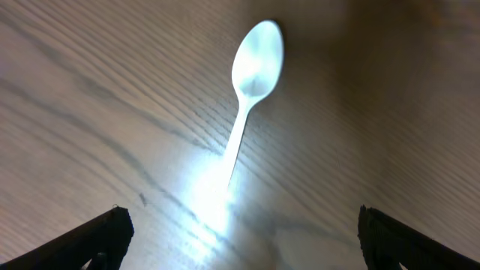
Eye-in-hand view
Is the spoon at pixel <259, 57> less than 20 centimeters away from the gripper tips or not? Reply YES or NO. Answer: YES
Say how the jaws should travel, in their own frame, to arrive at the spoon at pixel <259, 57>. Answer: 1.4 centimeters right; 4.3 centimeters up; 13.1 centimeters forward
